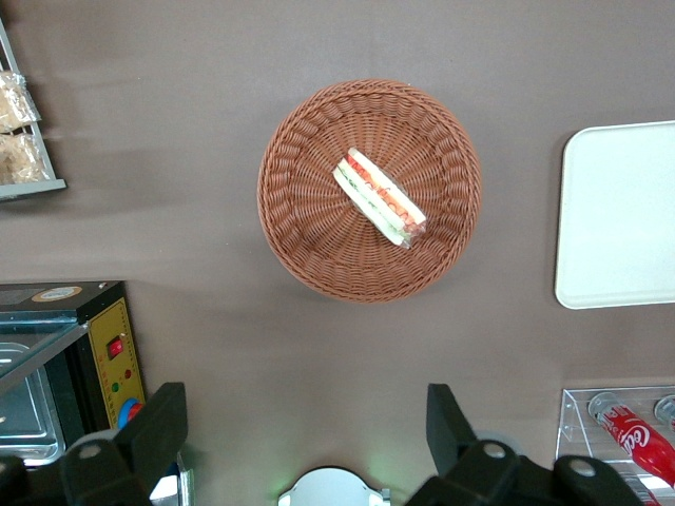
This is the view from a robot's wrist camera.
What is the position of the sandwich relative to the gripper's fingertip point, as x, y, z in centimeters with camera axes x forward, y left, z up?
33.4, -5.9, 12.8
